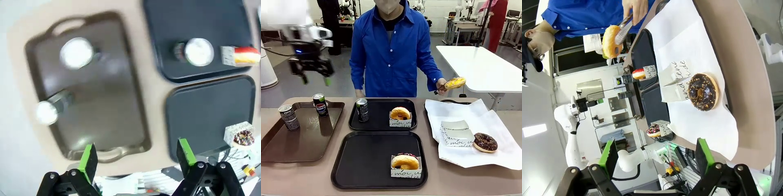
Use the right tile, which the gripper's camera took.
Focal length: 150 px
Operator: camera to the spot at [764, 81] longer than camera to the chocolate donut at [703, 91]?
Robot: No.
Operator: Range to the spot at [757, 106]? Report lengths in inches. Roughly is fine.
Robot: 10
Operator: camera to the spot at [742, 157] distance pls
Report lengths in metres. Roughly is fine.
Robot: 0.32
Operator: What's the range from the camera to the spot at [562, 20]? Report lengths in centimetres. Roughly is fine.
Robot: 54
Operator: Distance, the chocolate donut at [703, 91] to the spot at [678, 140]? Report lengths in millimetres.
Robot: 290
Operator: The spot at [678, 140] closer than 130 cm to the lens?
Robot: Yes.
